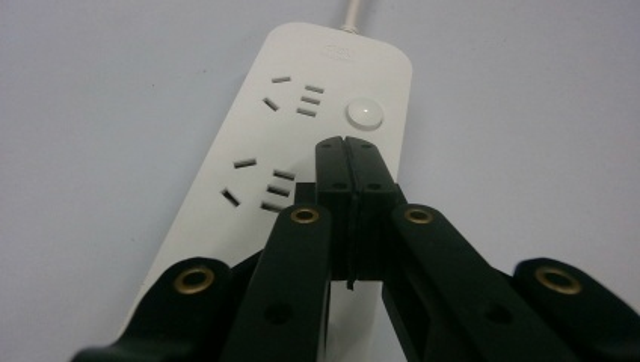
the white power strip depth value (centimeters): 14.1
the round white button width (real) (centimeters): 1.5
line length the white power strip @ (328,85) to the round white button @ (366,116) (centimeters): 2.3
